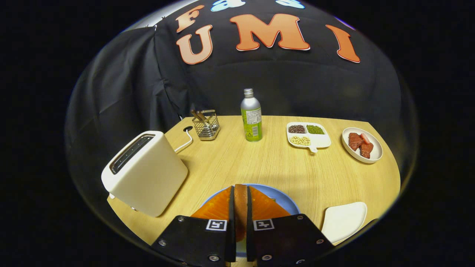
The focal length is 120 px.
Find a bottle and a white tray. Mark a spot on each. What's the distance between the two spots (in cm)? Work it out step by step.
Bottle: at (251, 113), depth ≈ 36.0 cm
White tray: at (320, 141), depth ≈ 35.2 cm
Offset across the image ≈ 26.1 cm
Depth offset = 36.0 − 35.2 = 0.8 cm
Total distance = √(offset across the image² + depth offset²) = √(26.1² + 0.8²) = 26.1 cm
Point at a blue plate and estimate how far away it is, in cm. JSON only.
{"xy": [272, 193], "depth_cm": 21.7}
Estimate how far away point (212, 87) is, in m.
0.691
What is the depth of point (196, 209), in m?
0.223
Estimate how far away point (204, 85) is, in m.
0.701
